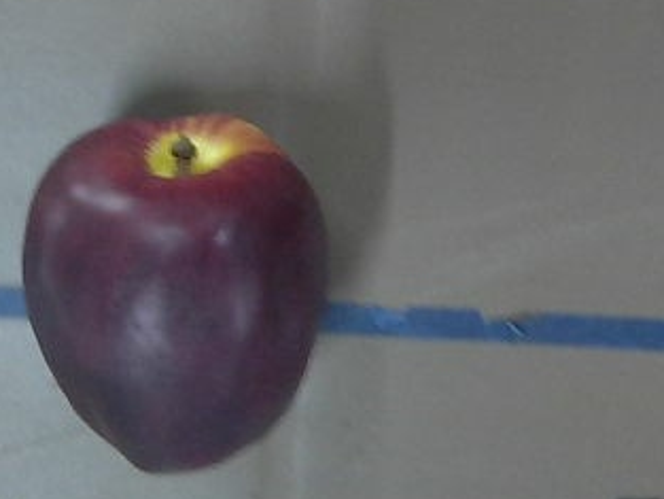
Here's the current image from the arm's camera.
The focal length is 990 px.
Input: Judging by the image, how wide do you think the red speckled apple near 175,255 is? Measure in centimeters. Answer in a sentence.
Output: In reality, the red speckled apple near 175,255 is 7.2 cm wide.
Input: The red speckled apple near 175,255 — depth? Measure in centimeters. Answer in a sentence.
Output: Looking through the camera, the red speckled apple near 175,255 is about 21.8 cm away.
